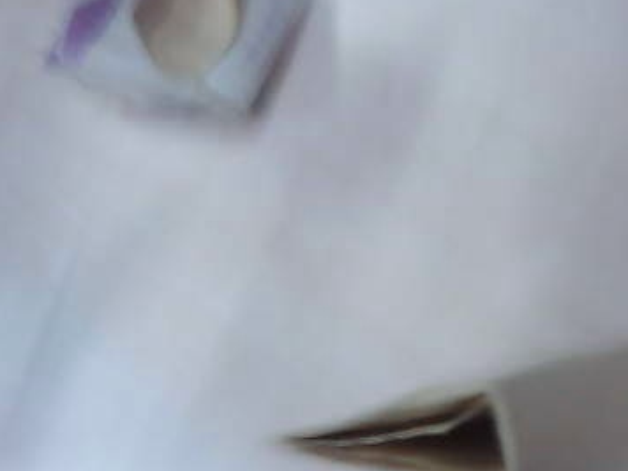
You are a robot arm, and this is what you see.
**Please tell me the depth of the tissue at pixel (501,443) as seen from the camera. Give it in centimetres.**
Somewhere near 18.4 cm.

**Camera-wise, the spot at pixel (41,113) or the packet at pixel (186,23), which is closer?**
It's the packet at pixel (186,23).

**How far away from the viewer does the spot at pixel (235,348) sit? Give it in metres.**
Its depth is about 0.242 m.

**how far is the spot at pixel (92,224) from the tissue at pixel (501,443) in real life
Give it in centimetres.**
Around 17.0 cm, point to point.

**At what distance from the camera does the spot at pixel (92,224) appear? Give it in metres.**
0.291 m or so.

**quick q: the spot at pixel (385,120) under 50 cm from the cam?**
Yes

